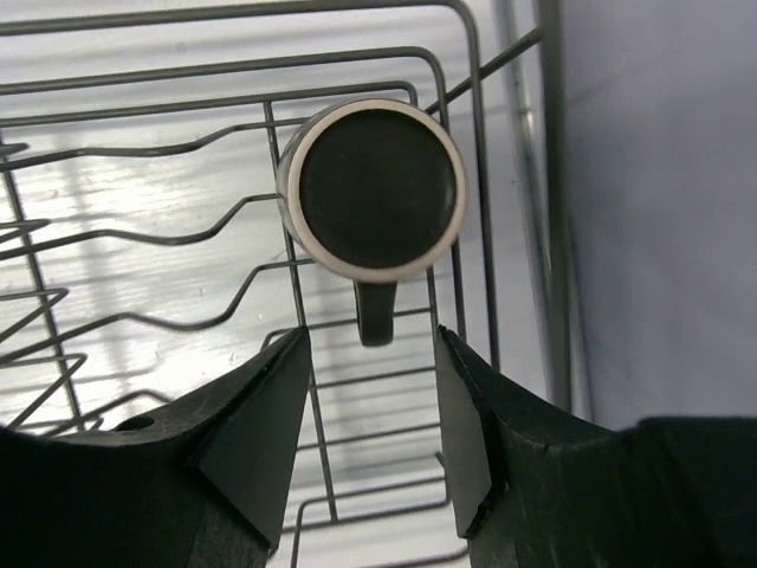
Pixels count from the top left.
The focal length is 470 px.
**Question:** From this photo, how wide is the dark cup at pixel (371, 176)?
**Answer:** 4.8 cm.

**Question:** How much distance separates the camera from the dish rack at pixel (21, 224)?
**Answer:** 21.4 cm.

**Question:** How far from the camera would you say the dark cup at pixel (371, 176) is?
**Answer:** 12.7 cm.

